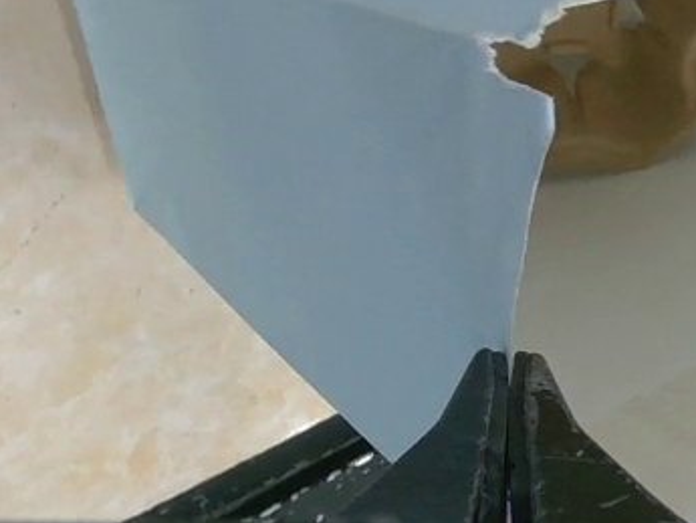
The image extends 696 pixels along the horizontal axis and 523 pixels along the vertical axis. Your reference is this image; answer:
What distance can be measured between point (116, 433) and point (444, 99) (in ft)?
1.088

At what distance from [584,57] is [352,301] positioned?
214mm

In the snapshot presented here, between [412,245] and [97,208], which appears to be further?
[97,208]

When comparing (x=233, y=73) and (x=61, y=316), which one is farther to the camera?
(x=61, y=316)

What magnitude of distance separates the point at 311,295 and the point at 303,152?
0.037 m

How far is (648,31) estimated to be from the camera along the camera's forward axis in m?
0.331

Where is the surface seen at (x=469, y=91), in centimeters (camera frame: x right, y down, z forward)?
(1.8, -2.5, 12.7)

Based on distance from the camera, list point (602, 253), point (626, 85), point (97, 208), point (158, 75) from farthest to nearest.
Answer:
point (97, 208) → point (626, 85) → point (602, 253) → point (158, 75)

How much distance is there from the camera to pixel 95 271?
1.309 ft

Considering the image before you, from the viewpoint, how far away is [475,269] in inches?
5.51

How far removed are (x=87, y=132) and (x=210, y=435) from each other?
160mm

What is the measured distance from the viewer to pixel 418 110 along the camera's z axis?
5.57 inches

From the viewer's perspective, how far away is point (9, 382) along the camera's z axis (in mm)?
395

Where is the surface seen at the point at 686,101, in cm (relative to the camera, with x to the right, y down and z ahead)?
(13.3, -6.3, 32.7)

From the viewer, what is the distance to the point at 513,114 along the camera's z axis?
4.70 inches

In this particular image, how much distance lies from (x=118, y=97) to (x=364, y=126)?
0.619 ft

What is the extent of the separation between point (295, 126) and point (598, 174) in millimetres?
202

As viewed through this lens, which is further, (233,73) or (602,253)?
(602,253)

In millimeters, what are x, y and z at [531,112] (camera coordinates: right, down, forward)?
(25, -20, 116)

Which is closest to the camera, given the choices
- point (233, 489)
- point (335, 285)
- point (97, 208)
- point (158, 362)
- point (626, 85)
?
point (335, 285)

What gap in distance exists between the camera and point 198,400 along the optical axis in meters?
0.441

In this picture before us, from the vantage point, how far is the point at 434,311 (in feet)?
0.513

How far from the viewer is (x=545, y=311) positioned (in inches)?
11.27
